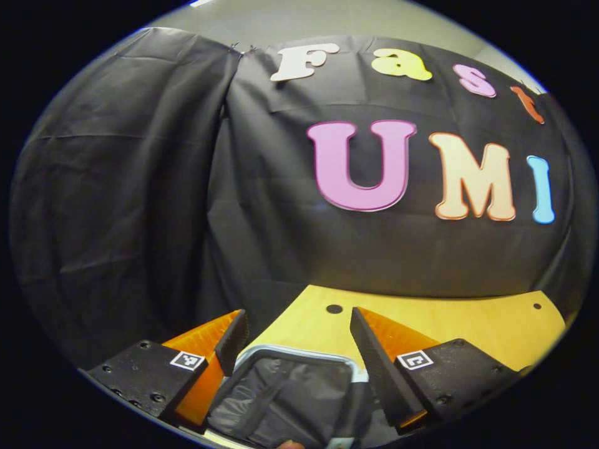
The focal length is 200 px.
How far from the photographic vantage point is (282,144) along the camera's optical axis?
60.5 cm

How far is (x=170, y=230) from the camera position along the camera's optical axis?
22.34 inches

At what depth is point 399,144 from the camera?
18.78 inches

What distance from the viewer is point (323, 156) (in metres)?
0.568

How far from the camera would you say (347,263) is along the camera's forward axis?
0.635 m

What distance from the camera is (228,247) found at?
0.750 meters

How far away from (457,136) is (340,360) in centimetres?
71.5

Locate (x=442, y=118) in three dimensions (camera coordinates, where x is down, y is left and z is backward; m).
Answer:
(-0.368, -0.432, -0.407)

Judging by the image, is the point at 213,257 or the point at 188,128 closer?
the point at 188,128

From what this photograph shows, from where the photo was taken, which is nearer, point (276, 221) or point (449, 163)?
point (449, 163)

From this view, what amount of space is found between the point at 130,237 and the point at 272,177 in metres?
0.513

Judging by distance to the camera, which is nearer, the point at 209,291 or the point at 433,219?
the point at 433,219

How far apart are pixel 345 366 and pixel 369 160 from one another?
22.62 inches

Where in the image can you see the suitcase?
(284,394)

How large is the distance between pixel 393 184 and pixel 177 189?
2.245 ft

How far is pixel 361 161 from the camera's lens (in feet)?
1.753

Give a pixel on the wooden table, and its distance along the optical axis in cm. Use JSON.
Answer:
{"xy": [438, 324], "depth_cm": 38.4}

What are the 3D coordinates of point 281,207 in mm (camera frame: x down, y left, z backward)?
(-63, 62, -668)

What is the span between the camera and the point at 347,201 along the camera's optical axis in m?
0.581
